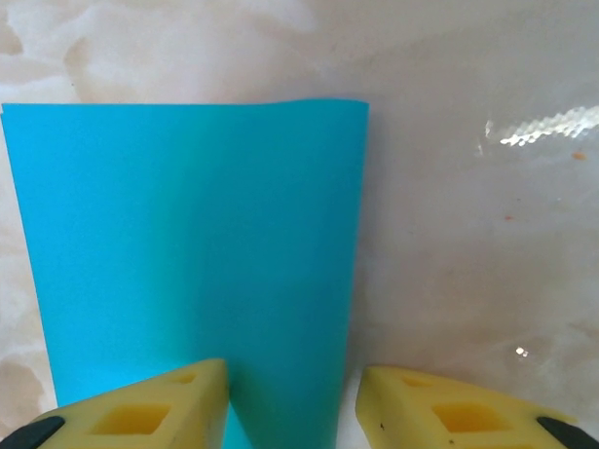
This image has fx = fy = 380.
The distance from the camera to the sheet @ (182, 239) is 9.0 centimeters.
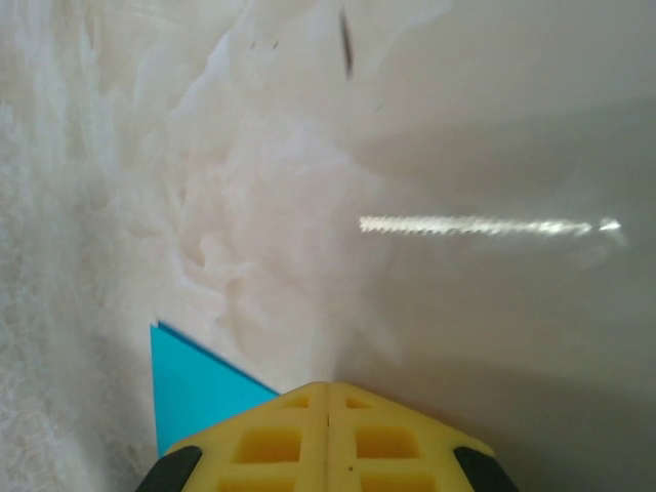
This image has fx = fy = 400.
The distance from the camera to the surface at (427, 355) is 7.7 centimeters.
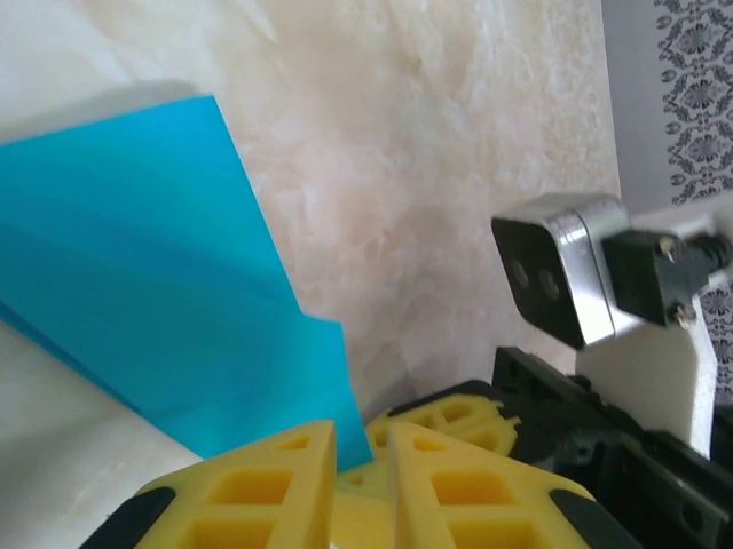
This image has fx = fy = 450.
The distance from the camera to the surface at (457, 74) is 22.9 centimeters.
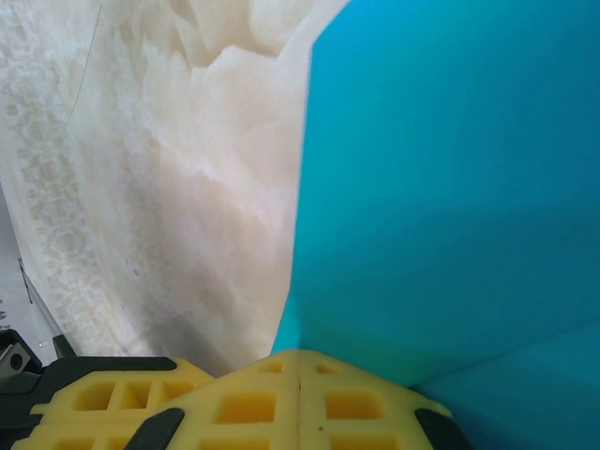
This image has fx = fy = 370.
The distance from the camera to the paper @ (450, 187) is 5.5 centimeters.
